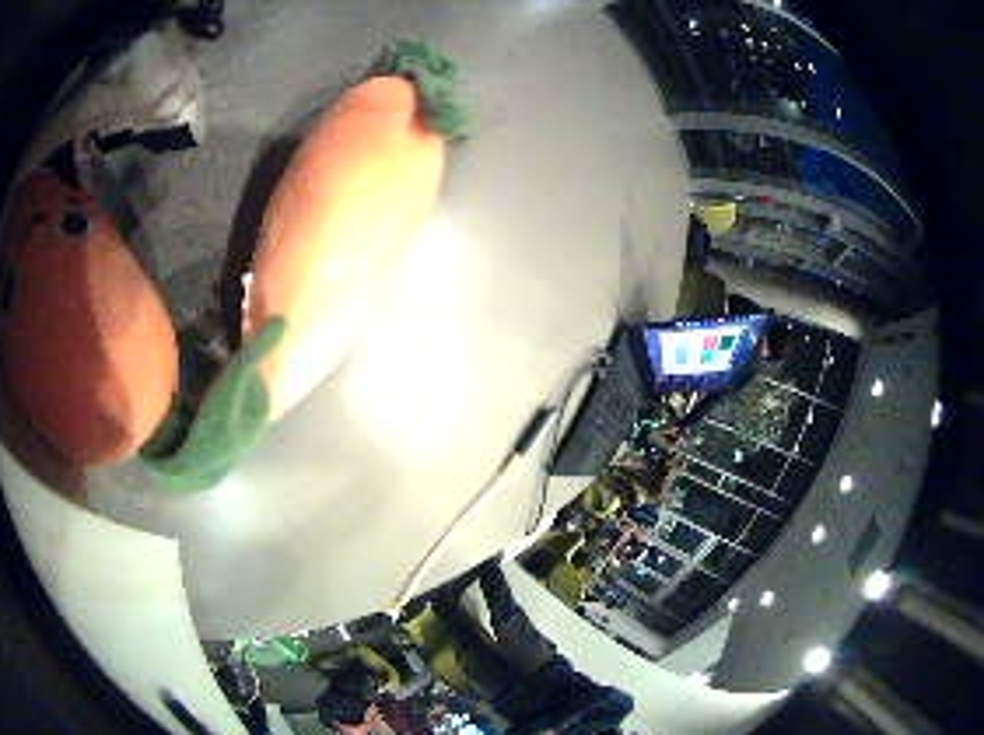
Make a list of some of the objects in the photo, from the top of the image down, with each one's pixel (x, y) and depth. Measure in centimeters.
- orange plush carrot: [351, 201], 7.8 cm
- yellow chair: [604, 502], 247.3 cm

